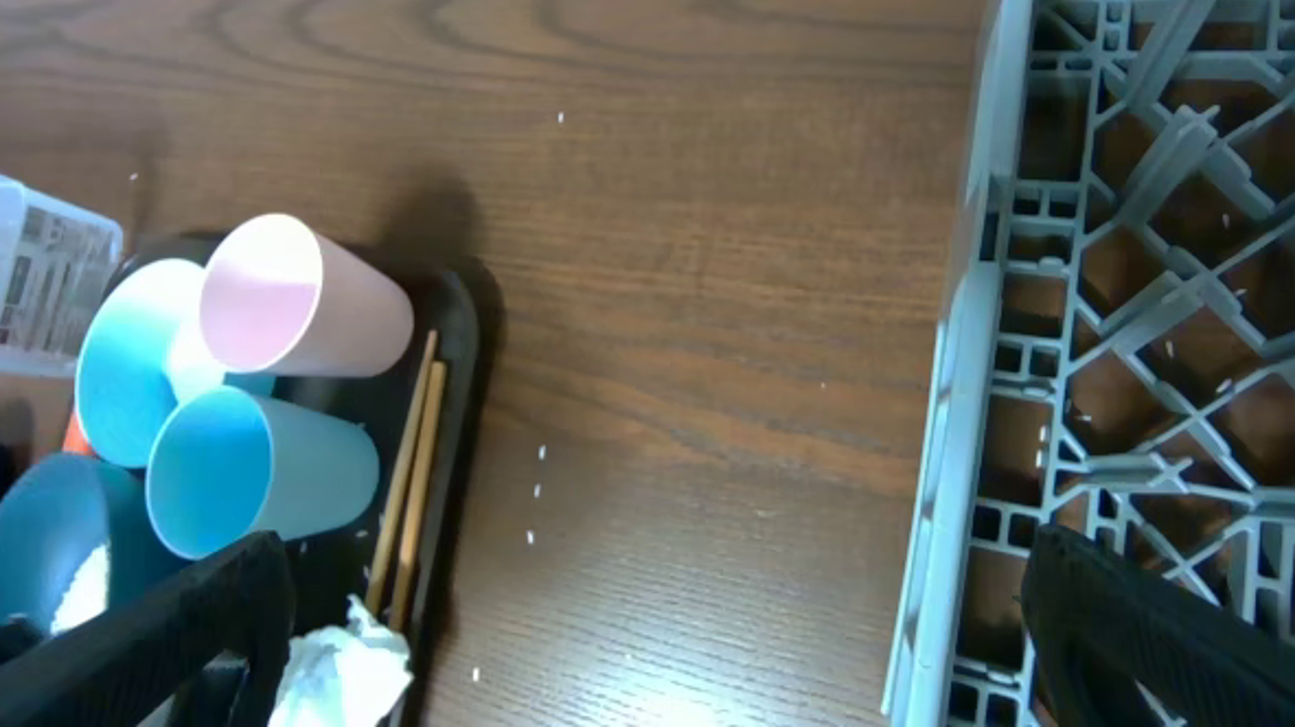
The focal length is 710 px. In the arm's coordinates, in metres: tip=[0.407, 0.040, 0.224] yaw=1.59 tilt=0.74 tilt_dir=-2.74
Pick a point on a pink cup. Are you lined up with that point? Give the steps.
Pink cup: at (303, 312)
Where the gripper would land if lowered vertically: (837, 538)
Offset right in the picture ≈ -0.246 m
Offset up in the picture ≈ 0.104 m
Picture right, in the arm's axes = (cos(yaw), sin(yaw)) = (cos(1.59), sin(1.59)) = (-0.019, 1.000)
Picture up, in the arm's axes = (-sin(yaw), cos(yaw)) = (-1.000, -0.019)
Move = offset right × picture right + offset up × picture up = -0.246 × (-0.019, 1.000) + 0.104 × (-1.000, -0.019) = (-0.099, -0.248) m
Target = tip + move = (0.407, 0.040) + (-0.099, -0.248) = (0.308, -0.208) m
Distance to move = √((-0.099)² + (-0.248)²) = 0.267 m
Lined up (within 0.02 m)? 0.267 ≥ 0.02, so no
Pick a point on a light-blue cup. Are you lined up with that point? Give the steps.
Light-blue cup: at (307, 489)
Where the gripper would land if lowered vertically: (837, 538)
Offset right in the picture ≈ -0.236 m
Offset up in the picture ≈ 0.019 m
Picture right, in the arm's axes = (cos(yaw), sin(yaw)) = (cos(1.59), sin(1.59)) = (-0.019, 1.000)
Picture up, in the arm's axes = (-sin(yaw), cos(yaw)) = (-1.000, -0.019)
Move = offset right × picture right + offset up × picture up = -0.236 × (-0.019, 1.000) + 0.019 × (-1.000, -0.019) = (-0.015, -0.236) m
Target = tip + move = (0.407, 0.040) + (-0.015, -0.236) = (0.392, -0.196) m
Distance to move = √((-0.015)² + (-0.236)²) = 0.236 m
Lined up (within 0.02 m)? 0.236 ≥ 0.02, so no
